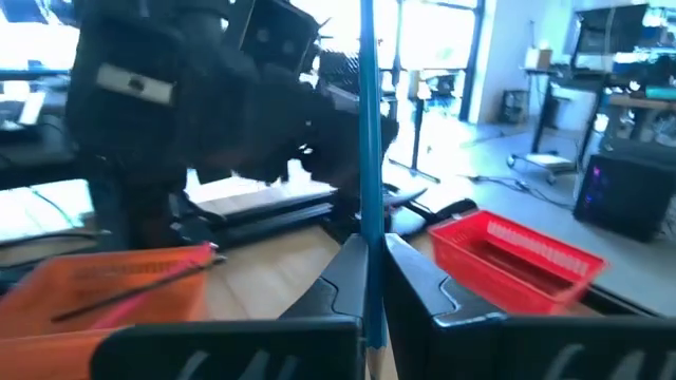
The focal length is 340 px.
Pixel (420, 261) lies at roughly 3 in from the camera.
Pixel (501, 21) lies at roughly 182 in from the camera.
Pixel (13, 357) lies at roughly 10 in from the camera.
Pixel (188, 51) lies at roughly 7 in from the camera.
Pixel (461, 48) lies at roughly 186 in from the camera.
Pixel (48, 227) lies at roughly 19 in from the camera.
